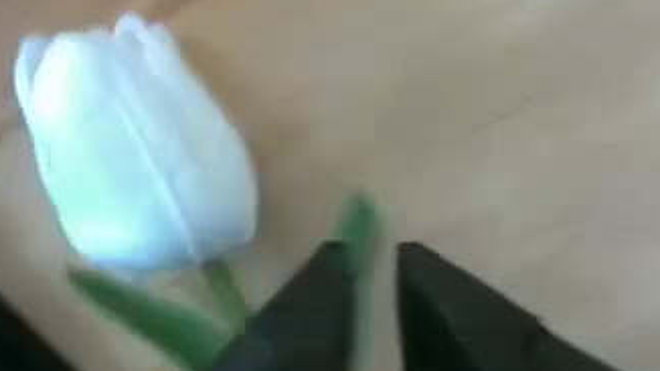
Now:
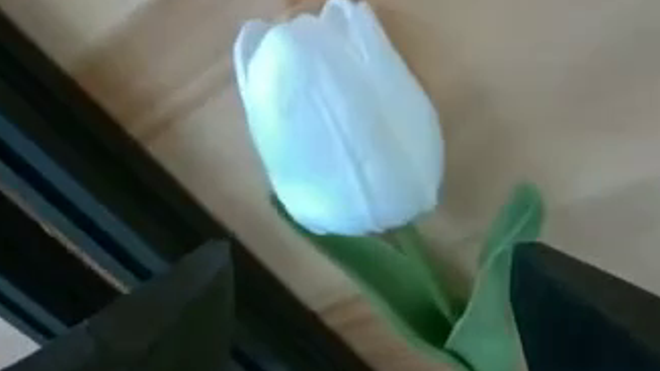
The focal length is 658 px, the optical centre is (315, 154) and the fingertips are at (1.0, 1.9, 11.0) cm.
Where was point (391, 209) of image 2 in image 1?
[211, 228]
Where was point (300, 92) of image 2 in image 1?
[96, 96]
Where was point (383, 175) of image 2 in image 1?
[198, 187]
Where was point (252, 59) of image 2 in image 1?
[38, 68]
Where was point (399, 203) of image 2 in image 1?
[219, 221]
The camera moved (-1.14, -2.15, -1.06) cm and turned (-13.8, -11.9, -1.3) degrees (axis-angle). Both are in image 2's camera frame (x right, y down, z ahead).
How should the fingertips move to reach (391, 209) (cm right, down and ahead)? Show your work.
Match in image 1: (211, 228)
Lens distortion: small
Without the rotation = (211, 228) rotated by (13.8, 11.9, 1.3) degrees = (349, 67)
Parallax in y = 67 - 209 = -142 px
Pixels from centre = 67 - 154 = -87 px
Depth = (focal length × move down - pixels from centre × move ahead) / parallax = (658 × (-2.15) - (-87) × (-1.06)) / (-142) = (-1414.7 - 92.22) / (-142) = -1506.92 / (-142) = 10.6 cm
Right of the camera = (x - centre x) × depth / focal length = (391 - 315) × 10.6 / 658 = 1.2 cm
Down from the camera = (y - centre y) × depth / focal length = (209 - 154) × 10.6 / 658 = 0.9 cm
Offset = (right, down, depth) - fingertips = (1.2, 0.9, 10.6) - (1.0, 1.9, 11.0) = (0.2, -1.0, -0.4) cm
Between the fingers? maybe
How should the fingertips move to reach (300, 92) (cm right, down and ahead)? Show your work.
Match in image 1: (96, 96)
Lens distortion: small
Without the rotation = (96, 96) rotated by (13.8, 11.9, 1.3) degrees = (236, -68)
Parallax in y = -68 - 92 = -160 px
Pixels from centre = -68 - 154 = -222 px
Depth = (focal length × move down - pixels from centre × move ahead) / parallax = (658 × (-2.15) - (-222) × (-1.06)) / (-160) = (-1414.7 - 235.32) / (-160) = -1650.02 / (-160) = 10.3 cm
Right of the camera = (x - centre x) × depth / focal length = (300 - 315) × 10.3 / 658 = -0.2 cm
Down from the camera = (y - centre y) × depth / focal length = (92 - 154) × 10.3 / 658 = -1.0 cm
Offset = (right, down, depth) - fingertips = (-0.2, -1.0, 10.3) - (1.0, 1.9, 11.0) = (-1.2, -2.9, -0.7) cm
Between the fingers? no
